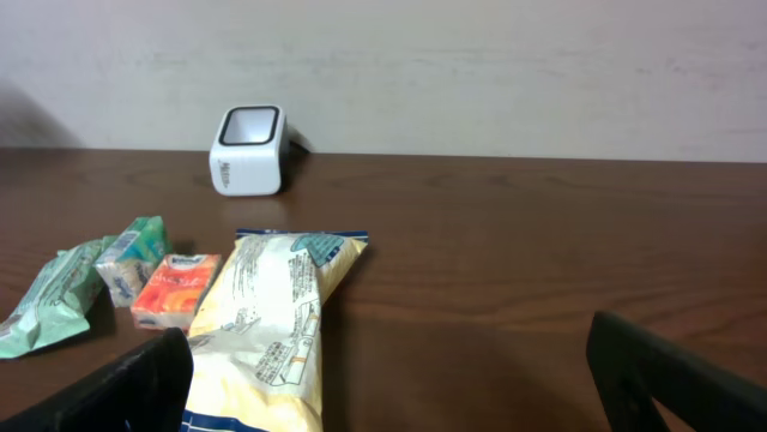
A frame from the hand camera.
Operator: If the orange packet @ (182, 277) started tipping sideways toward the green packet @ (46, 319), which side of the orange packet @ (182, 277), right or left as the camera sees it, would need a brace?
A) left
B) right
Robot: A
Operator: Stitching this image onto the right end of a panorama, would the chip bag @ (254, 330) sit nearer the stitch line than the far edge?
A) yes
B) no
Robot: A
